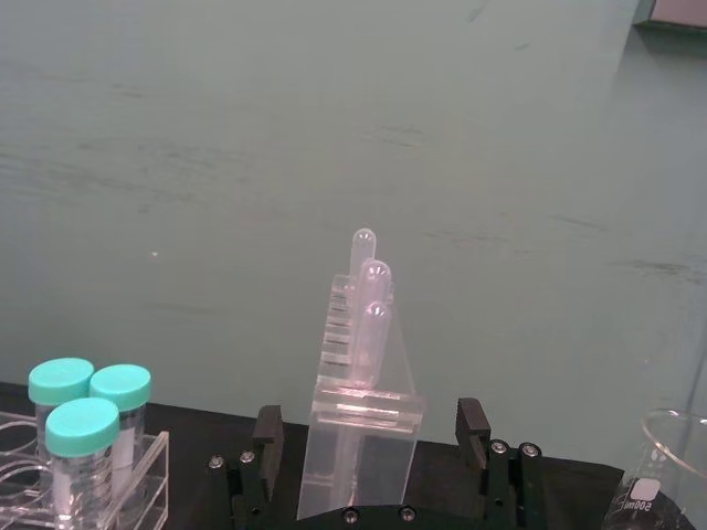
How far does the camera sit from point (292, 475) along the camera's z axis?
0.37 m

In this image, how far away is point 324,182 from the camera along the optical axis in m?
0.61

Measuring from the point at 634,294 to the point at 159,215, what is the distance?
71.8cm

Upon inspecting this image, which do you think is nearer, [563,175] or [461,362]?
[563,175]

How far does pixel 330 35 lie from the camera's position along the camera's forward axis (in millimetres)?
552

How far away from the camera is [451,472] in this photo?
40.4cm

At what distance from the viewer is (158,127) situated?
0.59 m

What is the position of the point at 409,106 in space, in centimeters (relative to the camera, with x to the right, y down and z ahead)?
(7.6, -21.1, 57.5)

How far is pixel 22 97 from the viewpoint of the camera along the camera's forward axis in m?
0.59

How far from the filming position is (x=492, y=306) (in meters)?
0.66

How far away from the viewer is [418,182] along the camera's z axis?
603 millimetres

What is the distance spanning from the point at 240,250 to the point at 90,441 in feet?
1.45

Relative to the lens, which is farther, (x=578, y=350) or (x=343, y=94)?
(x=578, y=350)

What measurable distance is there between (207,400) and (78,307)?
0.25m

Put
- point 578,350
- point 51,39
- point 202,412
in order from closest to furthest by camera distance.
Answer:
point 202,412, point 51,39, point 578,350

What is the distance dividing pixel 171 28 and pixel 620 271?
27.84 inches

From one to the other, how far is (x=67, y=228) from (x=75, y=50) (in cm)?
24.8

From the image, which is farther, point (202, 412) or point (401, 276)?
point (401, 276)

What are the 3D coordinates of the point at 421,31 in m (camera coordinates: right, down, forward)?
(0.088, -0.298, 0.548)

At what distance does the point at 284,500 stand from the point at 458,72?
20.68 inches

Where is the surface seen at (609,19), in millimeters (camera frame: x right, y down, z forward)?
(323, -310, 540)

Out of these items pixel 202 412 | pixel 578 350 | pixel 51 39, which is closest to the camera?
pixel 202 412

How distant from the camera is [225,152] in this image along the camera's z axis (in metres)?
0.60
